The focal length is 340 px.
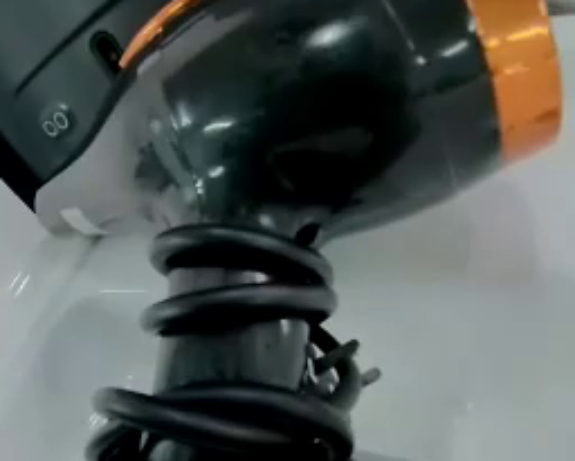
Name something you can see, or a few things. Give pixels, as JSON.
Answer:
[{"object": "dryer", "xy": [333, 91]}, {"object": "cord", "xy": [227, 302]}]

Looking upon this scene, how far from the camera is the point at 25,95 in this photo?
0.315 m

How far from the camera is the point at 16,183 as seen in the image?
38.9 centimetres

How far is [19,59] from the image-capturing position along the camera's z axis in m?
0.285

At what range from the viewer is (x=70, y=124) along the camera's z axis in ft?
1.116

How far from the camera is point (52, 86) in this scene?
1.012 feet

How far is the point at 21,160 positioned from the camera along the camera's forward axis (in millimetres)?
385

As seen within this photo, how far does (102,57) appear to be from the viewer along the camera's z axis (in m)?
0.290
